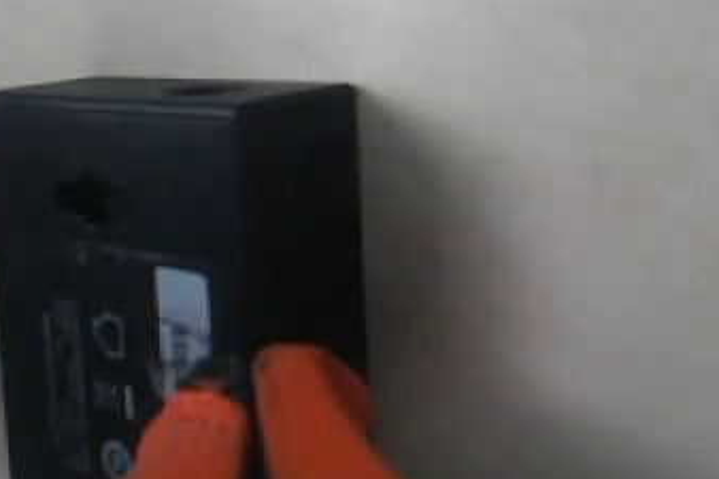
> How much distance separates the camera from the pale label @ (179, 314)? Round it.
around 12 cm
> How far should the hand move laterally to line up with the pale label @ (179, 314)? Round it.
1 cm to the left
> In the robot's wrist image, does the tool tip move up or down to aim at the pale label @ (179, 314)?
up
